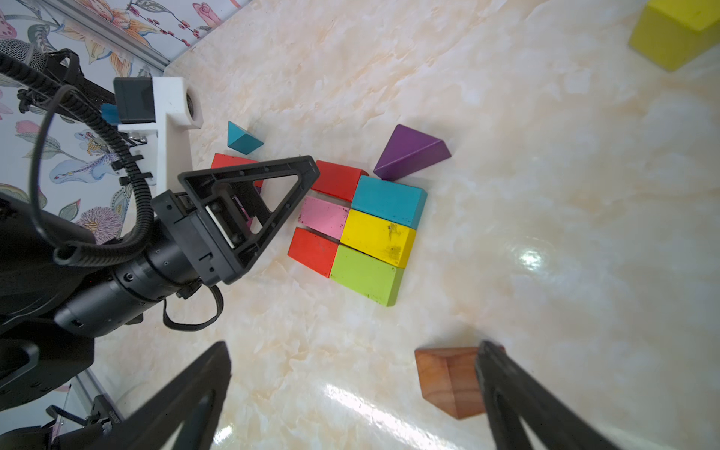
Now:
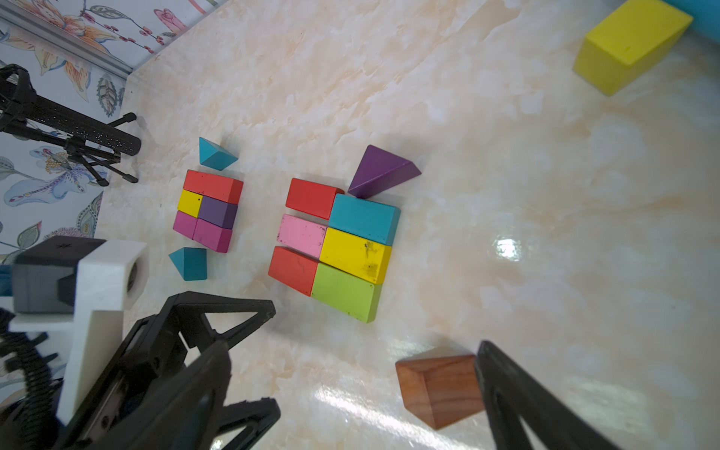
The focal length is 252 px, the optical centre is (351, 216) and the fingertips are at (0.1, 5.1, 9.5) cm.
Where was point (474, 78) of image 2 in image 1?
[513, 58]
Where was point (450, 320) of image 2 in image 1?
[476, 308]
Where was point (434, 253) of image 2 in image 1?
[462, 238]
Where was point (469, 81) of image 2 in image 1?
[507, 61]
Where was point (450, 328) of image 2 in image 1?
[476, 317]
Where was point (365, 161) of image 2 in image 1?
[393, 141]
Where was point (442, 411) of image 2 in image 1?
[465, 401]
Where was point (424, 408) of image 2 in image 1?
[446, 396]
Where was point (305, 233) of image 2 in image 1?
[326, 214]
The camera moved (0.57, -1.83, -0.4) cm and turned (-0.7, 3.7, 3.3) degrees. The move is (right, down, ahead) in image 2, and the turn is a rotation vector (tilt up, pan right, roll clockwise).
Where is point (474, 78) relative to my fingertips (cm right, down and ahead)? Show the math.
Match in image 1: (513, 58)
Lens distortion: small
Corrected for the turn = (513, 58) rotated by (0.7, -3.7, -3.3) degrees = (483, 51)
Shift in y = 51 - 78 = -27 px
Pixels from centre = 51 - 216 = -165 px
Depth = (focal length · move down - pixels from centre · move ahead) / shift = (252 · (-1.83) - (-165) · (-0.4)) / (-27) = (-461.16 - 66) / (-27) = -527.16 / (-27) = 19.5 cm
Right of the camera ≈ 9.5 cm
Down from the camera ≈ -9.9 cm
From the fingertips = (right, down, depth) - fingertips = (9.5, -9.9, 19.5) - (0.1, 5.1, 9.5) = (9.4, -15.0, 10.0) cm
Between the fingers? no
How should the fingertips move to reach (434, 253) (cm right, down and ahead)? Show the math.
Match in image 1: (462, 238)
Lens distortion: small
Corrected for the turn = (462, 238) rotated by (0.7, -3.7, -3.3) degrees = (444, 229)
Shift in y = 229 - 253 = -24 px
Pixels from centre = 229 - 216 = 13 px
Depth = (focal length · move down - pixels from centre · move ahead) / shift = (252 · (-1.83) - 13 · (-0.4)) / (-24) = (-461.16 - (-5.2)) / (-24) = -455.96 / (-24) = 19.0 cm
Right of the camera = (x - centre x) · depth / focal length = (434 - 351) · 19.0 / 252 = 6.3 cm
Down from the camera = (y - centre y) · depth / focal length = (253 - 216) · 19.0 / 252 = 2.8 cm
From the fingertips = (right, down, depth) - fingertips = (6.3, 2.8, 19.0) - (0.1, 5.1, 9.5) = (6.2, -2.3, 9.5) cm
Between the fingers? no
